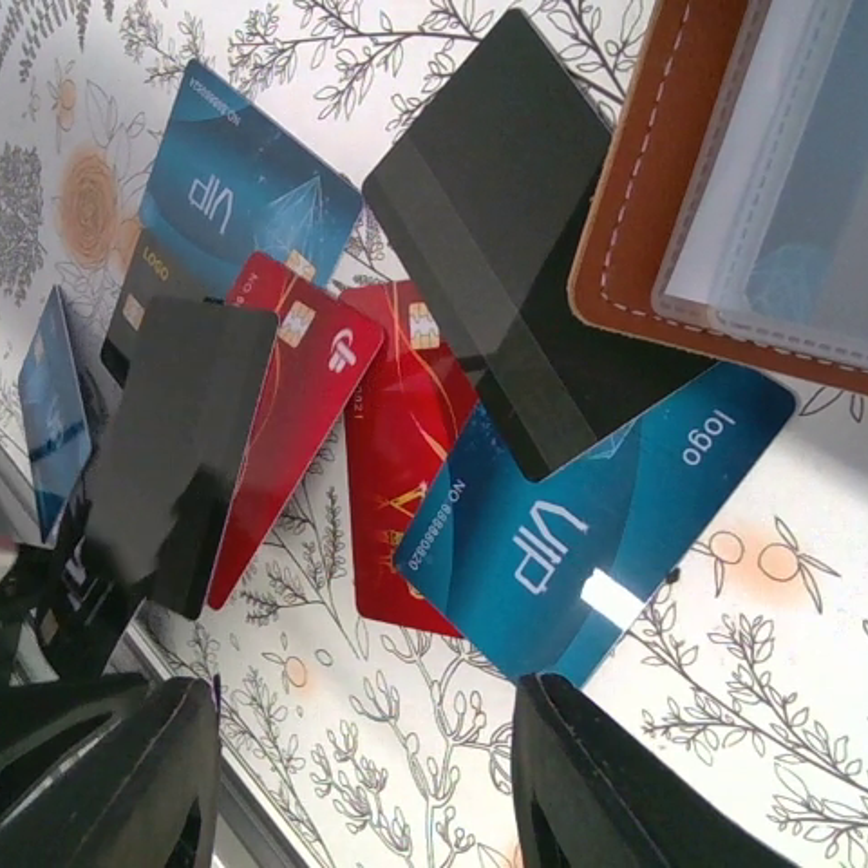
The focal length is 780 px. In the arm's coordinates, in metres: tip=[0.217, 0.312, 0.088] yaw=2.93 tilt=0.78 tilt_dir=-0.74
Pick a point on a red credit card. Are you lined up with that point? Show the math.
Red credit card: at (326, 348)
Where the gripper would land, going straight down: (639, 584)
Error right in the image ~ -0.079 m
Error up in the image ~ 0.049 m
Image right, in the arm's axes = (cos(yaw), sin(yaw)) = (cos(2.93), sin(2.93)) = (-0.978, 0.210)
Image up, in the arm's axes = (-sin(yaw), cos(yaw)) = (-0.210, -0.978)
Move = error right * image right + error up * image up = -0.079 * (-0.978, 0.210) + 0.049 * (-0.210, -0.978) = (0.067, -0.065) m
New position = tip + move = (0.217, 0.312) + (0.067, -0.065) = (0.284, 0.247) m
Length of the move = sqrt(0.067**2 + (-0.065)**2) = 0.093 m
Lined up (within 0.02 m)? 0.093 >= 0.02, so no
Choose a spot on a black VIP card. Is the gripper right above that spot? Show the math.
Black VIP card: at (481, 185)
Where the gripper would land, going straight down: (639, 584)
Error right in the image ~ -0.035 m
Error up in the image ~ 0.083 m
Image right, in the arm's axes = (cos(yaw), sin(yaw)) = (cos(2.93), sin(2.93)) = (-0.978, 0.210)
Image up, in the arm's axes = (-sin(yaw), cos(yaw)) = (-0.210, -0.978)
Move = error right * image right + error up * image up = -0.035 * (-0.978, 0.210) + 0.083 * (-0.210, -0.978) = (0.017, -0.089) m
New position = tip + move = (0.217, 0.312) + (0.017, -0.089) = (0.234, 0.223) m
Length of the move = sqrt(0.017**2 + (-0.089)**2) = 0.091 m
Lined up (within 0.02 m)? 0.091 >= 0.02, so no
